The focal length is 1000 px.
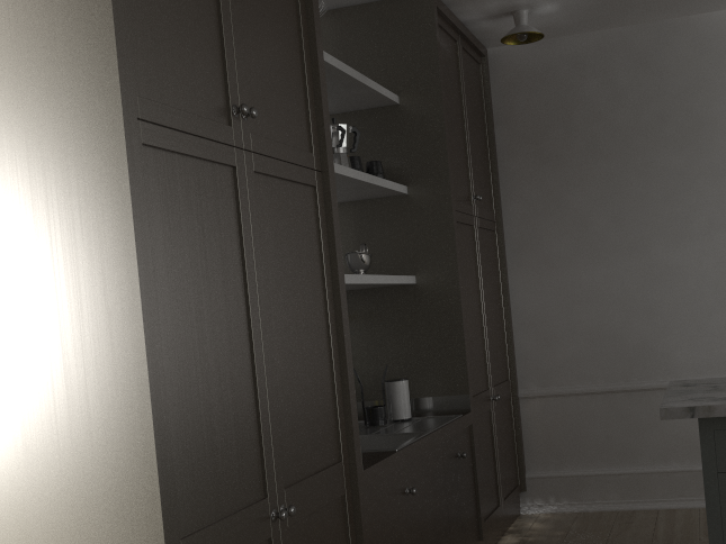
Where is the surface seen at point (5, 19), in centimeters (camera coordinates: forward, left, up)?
(190, 65, 46)

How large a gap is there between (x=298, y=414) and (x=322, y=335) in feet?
0.91

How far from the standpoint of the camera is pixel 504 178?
5.07 meters

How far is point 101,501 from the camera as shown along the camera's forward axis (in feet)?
6.01

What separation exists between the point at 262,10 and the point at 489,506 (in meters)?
2.56

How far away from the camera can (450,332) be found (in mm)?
4075

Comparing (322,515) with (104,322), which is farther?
(322,515)

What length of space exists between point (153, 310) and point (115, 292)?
0.07m

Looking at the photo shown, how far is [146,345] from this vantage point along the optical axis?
5.93ft

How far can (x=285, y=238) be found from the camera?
2.51 m

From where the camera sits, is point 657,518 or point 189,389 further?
point 657,518

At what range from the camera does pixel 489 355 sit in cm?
455

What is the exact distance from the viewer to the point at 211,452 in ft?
6.71

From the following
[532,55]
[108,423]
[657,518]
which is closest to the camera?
[108,423]

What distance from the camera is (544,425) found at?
196 inches

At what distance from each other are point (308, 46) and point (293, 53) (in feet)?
0.34

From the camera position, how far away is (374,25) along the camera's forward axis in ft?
13.8

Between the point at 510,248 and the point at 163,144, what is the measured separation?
327cm

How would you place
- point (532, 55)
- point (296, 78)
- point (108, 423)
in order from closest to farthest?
point (108, 423) → point (296, 78) → point (532, 55)

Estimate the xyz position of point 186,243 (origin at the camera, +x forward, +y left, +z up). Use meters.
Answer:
(2.04, 0.35, 0.06)

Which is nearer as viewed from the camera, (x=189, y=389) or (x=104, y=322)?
(x=104, y=322)

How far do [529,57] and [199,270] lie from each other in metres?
3.35

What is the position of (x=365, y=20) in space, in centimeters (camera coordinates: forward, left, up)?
(421, -1, 104)
